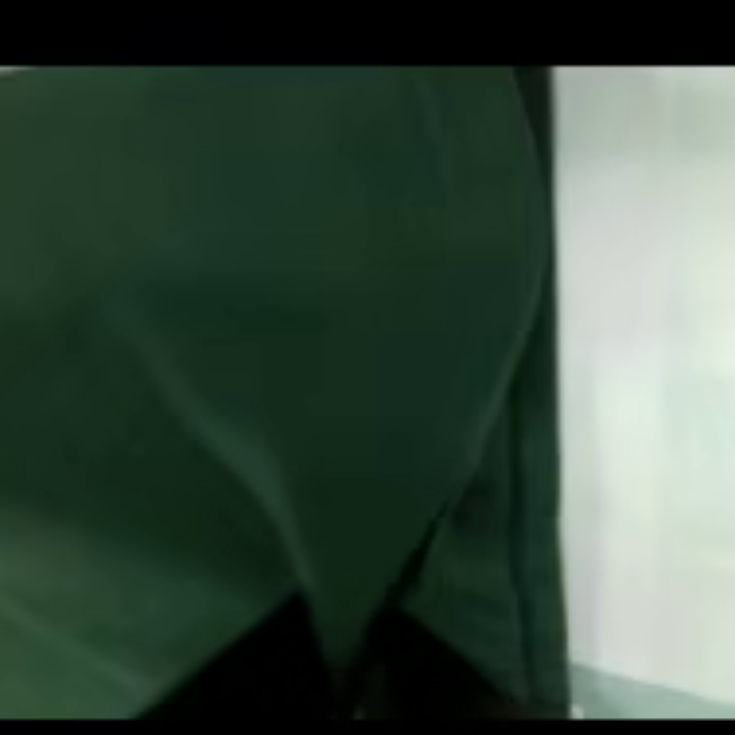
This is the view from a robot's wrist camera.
What's the distance from my viewpoint to pixel (565, 114)? Reply in plain English.
Answer:
Looks like 176 millimetres.
Depth to pixel (717, 472), please. Reply in plain English.
Answer:
About 188 millimetres from the camera.
Which one is closer up, pixel (616, 246) or pixel (577, 503)? Reply in plain English.
Answer:
Pretty sure it's pixel (616, 246).
Along the viewing direction, how far away is pixel (729, 499)? Reply in plain English.
Answer:
Its depth is about 189 millimetres.
How far into the scene is pixel (620, 398), counting from the camera? Reply in plain English.
Answer:
I'd say 193 millimetres.
how far pixel (616, 246) from pixel (565, 114)
Reply in plain English.
Answer:
27 millimetres or so.
distance from pixel (670, 464) to pixel (620, 398)? Reply in plain English.
Answer:
It comes to 18 millimetres.
